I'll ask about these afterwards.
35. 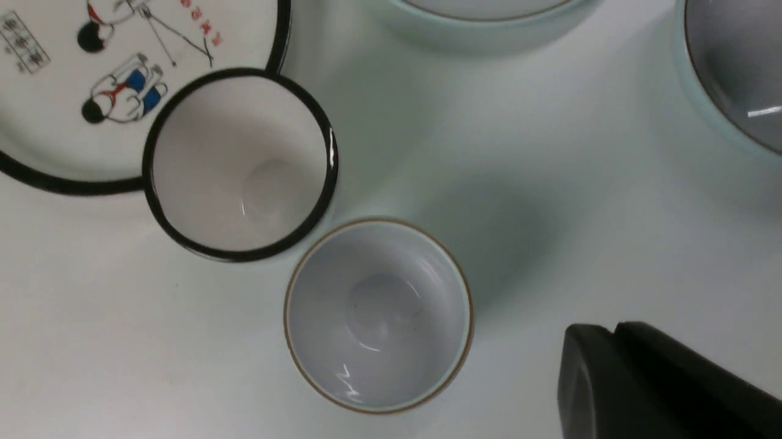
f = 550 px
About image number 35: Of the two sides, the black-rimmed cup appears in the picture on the left.
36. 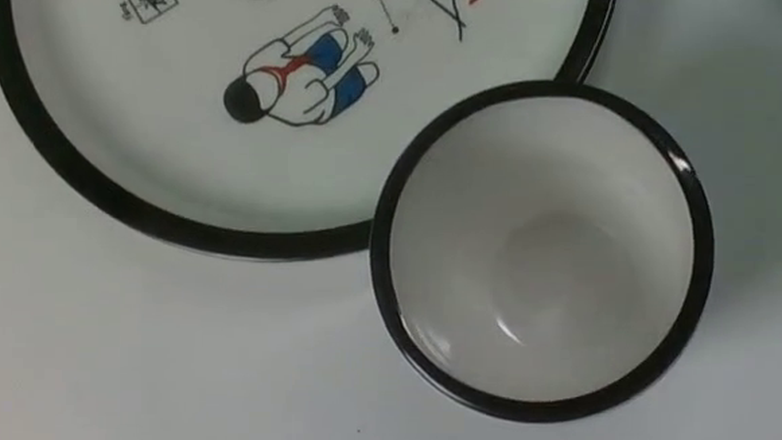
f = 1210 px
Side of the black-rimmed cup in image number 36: right.
